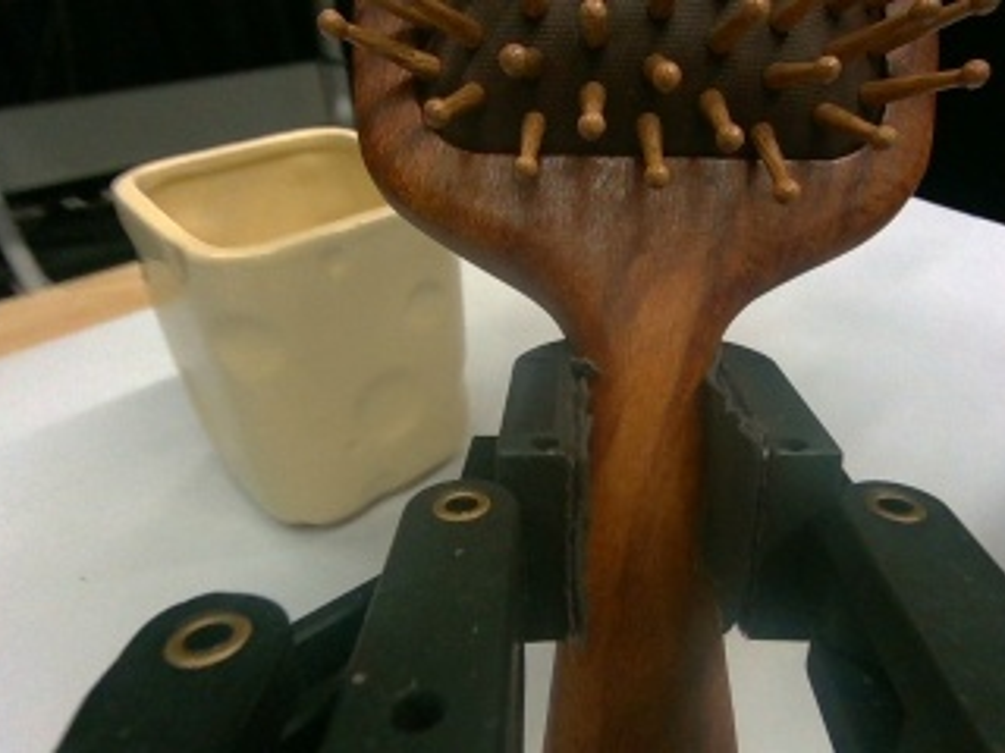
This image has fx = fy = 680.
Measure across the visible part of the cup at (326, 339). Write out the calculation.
Physical span ≈ 13.0 cm
Opposite edges: (248, 143), (387, 490)
Span in pixels = sqrt((387 - 248)^2 + (490 - 143)^2) = 374 px
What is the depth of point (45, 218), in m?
1.722
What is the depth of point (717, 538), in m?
0.084
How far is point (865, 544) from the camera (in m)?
0.064
